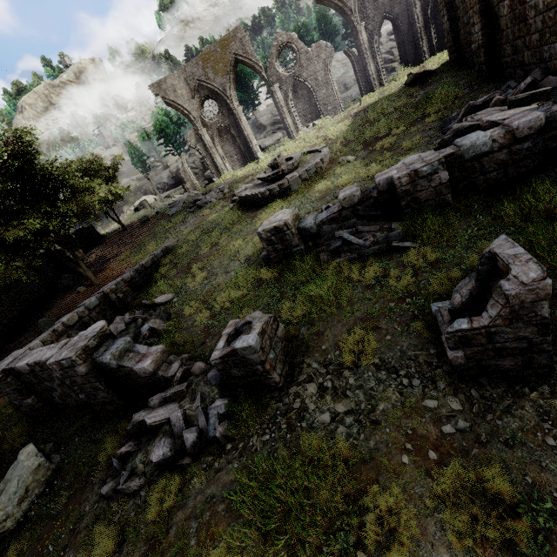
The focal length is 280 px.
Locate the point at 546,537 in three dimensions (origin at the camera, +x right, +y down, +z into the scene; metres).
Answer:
(3.16, 3.06, 3.29)

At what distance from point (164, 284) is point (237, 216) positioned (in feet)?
18.7

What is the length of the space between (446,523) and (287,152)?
77.3ft

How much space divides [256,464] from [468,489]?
3.16 metres

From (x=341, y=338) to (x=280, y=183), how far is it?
35.6ft

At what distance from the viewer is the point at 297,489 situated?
13.1 ft

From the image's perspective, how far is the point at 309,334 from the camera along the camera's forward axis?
23.0 ft

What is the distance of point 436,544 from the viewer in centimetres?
340

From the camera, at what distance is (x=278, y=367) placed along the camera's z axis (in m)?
6.20

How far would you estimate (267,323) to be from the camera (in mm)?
6332

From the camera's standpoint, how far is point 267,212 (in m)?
14.7

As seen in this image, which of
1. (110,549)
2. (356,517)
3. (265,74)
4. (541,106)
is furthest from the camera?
(265,74)

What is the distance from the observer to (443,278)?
6.31 m

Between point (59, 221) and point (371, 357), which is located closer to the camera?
point (371, 357)

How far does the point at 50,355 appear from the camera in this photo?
8344mm

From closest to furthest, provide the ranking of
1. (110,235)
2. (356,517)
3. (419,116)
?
(356,517) < (419,116) < (110,235)

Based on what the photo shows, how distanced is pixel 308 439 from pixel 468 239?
19.8 feet

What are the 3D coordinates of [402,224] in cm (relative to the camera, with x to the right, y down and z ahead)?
(375, -164, 841)

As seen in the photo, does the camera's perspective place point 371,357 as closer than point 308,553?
No

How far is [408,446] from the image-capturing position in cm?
429

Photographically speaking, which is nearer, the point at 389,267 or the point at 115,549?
the point at 115,549

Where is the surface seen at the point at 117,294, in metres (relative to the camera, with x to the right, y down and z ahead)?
(-8.08, 0.81, 13.95)

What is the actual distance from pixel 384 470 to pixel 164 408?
4968 millimetres
